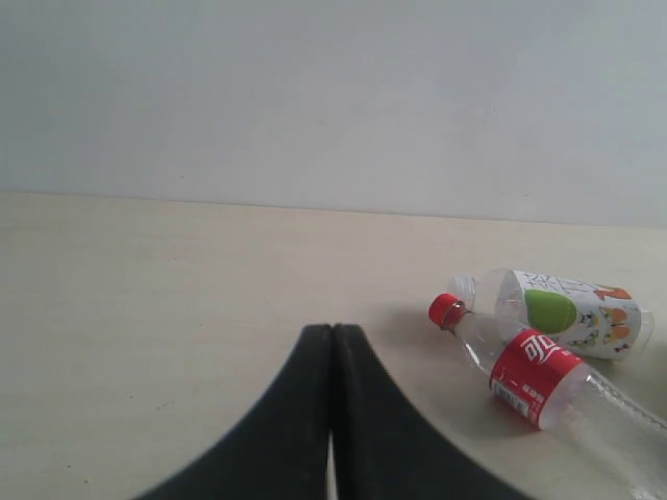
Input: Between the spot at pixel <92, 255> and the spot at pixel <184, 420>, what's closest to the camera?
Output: spot at pixel <184, 420>
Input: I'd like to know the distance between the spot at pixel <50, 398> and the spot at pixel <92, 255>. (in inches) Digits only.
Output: 7.8
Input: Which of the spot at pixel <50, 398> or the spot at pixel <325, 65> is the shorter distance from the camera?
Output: spot at pixel <50, 398>
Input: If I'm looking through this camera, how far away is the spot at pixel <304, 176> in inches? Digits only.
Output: 26.9
